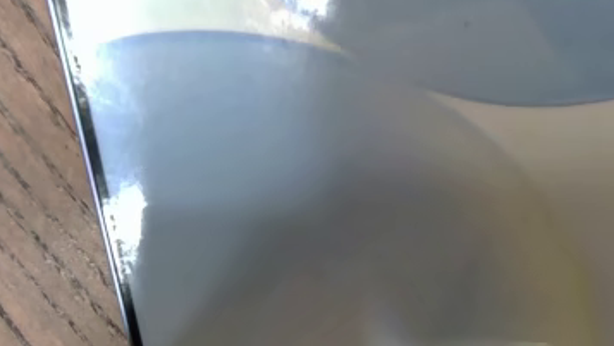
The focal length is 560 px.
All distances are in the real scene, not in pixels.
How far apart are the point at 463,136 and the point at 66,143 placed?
5.4cm

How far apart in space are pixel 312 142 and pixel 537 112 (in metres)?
0.03

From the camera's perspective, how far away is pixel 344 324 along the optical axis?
0.08m

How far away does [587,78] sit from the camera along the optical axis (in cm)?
6.0

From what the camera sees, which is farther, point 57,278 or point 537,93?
point 57,278

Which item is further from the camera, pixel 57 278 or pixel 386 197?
pixel 57 278

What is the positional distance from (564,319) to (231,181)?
48mm

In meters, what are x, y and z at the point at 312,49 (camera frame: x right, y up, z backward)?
(0.001, 0.014, -0.065)

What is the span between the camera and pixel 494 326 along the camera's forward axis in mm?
73

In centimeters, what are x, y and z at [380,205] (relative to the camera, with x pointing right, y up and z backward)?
(0.9, -0.4, -7.0)

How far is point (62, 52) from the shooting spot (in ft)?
0.25

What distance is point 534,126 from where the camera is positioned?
0.207 feet

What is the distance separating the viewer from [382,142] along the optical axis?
0.07m

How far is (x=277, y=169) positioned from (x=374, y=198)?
1.2cm

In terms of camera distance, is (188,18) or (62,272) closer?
(188,18)

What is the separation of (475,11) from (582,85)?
0.049 ft

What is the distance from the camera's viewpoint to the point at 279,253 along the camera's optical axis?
7.5 centimetres

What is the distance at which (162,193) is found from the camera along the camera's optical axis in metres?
0.07

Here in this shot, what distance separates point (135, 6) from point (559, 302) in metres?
0.06

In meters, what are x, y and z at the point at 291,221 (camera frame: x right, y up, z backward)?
(-0.002, -0.006, -0.073)

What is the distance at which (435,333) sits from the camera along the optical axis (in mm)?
75
